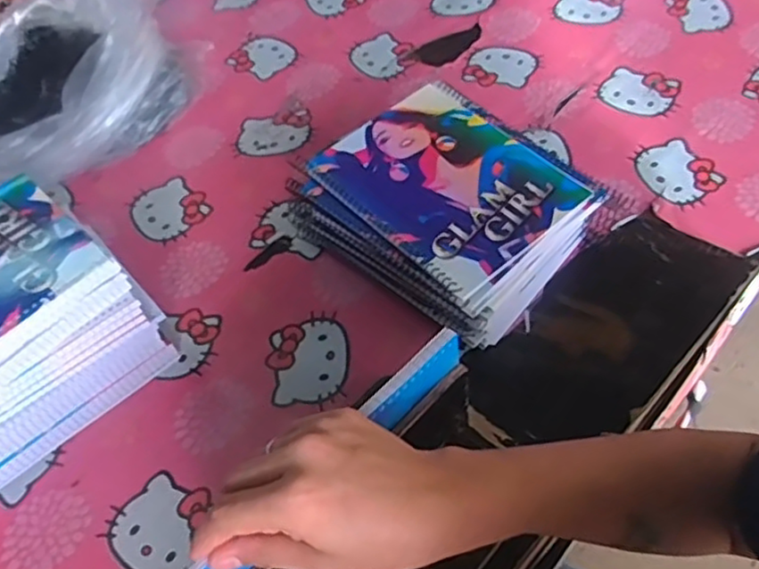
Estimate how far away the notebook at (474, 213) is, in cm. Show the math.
Edge pixels: (348, 134), (543, 289)
True size: about 20.7 cm
Apparent size = sqrt((543 - 348)^2 + (289 - 134)^2) = 249 px
Focal length: about 660 px
Depth = focal length * true size / apparent size = 660 * 20.7 / 249 = 54.9 cm
